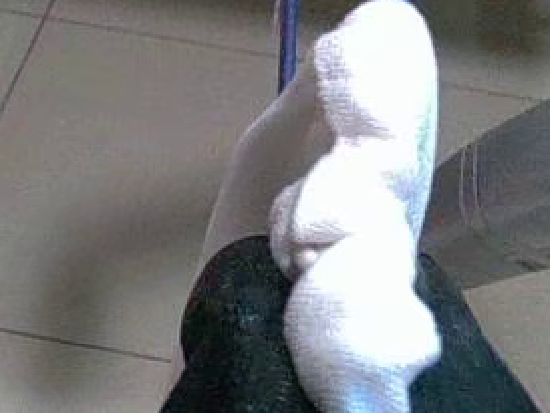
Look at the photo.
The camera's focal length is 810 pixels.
For this photo, is the point at (x=102, y=334) or the point at (x=380, y=167) closer to the camera? The point at (x=380, y=167).
distance camera the point at (x=322, y=249)
(in cm) A rough figure will do. 7 cm.
Depth of the point at (x=52, y=2) from the viewer? (in cm) A rough figure will do. 128 cm.
What's the distance from my viewpoint to the point at (x=382, y=239)? (in cm) A rough figure will do. 7 cm.
Let me know the depth of the point at (x=417, y=40). (in cm) A rough figure will do. 8 cm.
Give the depth of the point at (x=386, y=159) relative to the camera. (in cm) A rough figure will do. 7 cm.
